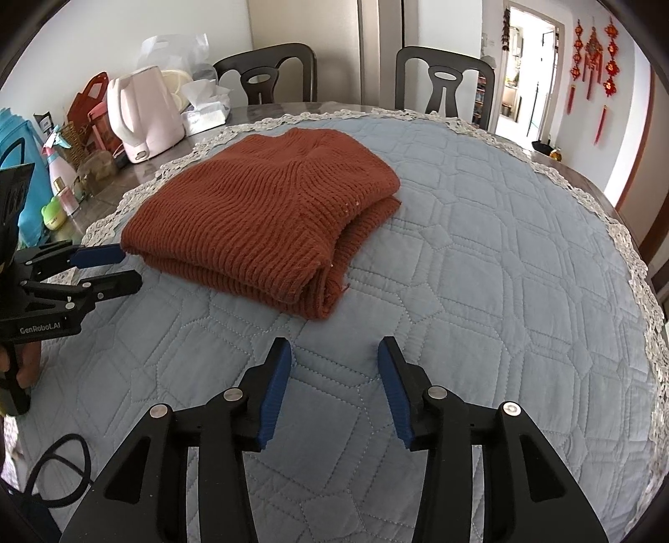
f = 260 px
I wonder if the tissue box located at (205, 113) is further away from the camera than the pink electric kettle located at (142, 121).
Yes.

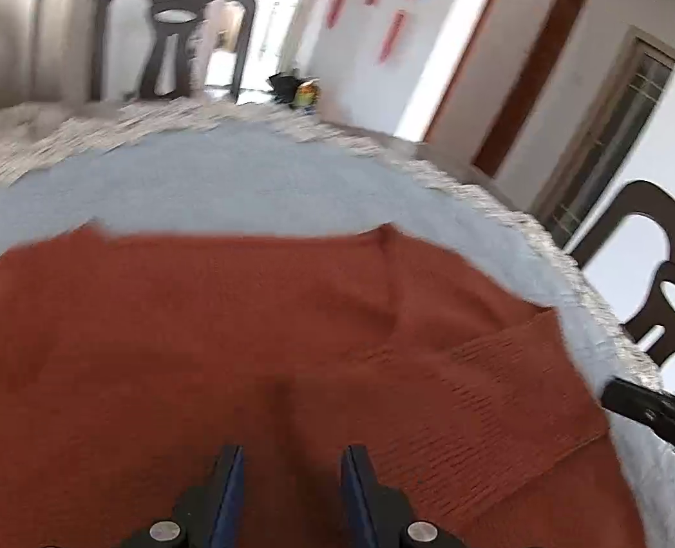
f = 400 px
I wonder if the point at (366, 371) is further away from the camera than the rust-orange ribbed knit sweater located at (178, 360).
Yes.

